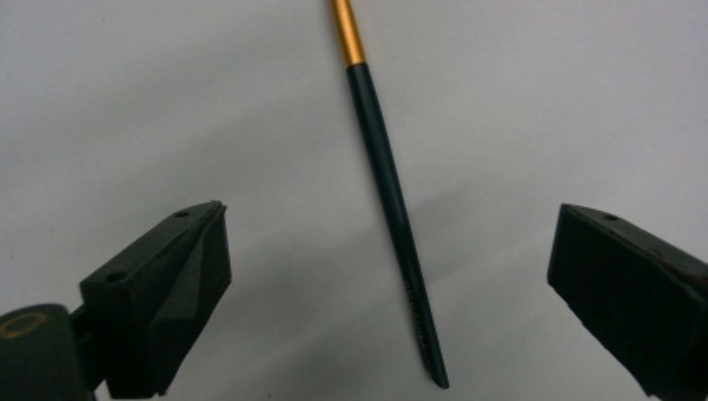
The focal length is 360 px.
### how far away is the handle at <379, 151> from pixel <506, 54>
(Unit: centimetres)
About 5.6 centimeters apart.

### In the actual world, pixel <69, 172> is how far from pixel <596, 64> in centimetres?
Close to 17.9 centimeters.

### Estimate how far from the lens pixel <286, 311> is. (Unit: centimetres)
Estimated at 11.7 centimeters.

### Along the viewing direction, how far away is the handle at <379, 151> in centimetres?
11.7 centimeters.

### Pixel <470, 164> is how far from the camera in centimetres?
Its depth is about 12.2 centimeters.

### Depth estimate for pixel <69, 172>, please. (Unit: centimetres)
Somewhere near 11.3 centimeters.

